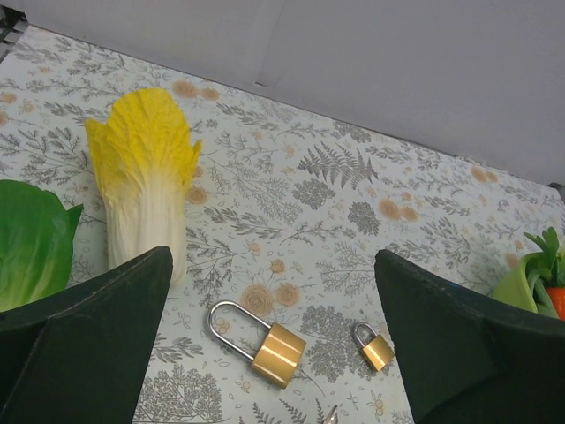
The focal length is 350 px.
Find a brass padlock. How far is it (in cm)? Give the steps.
Position in the image: (277, 358)
Edge pixels: (209, 310), (296, 366)
Span in the image = sqrt((296 - 209)^2 + (366 - 310)^2) = 103 px
Real span ≈ 11.3 cm
Distance = focal length * real span / span in the image = 350 * 11.3 / 103 = 38.4 cm
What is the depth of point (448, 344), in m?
0.09
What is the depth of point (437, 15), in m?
0.51
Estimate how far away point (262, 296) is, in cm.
42.2
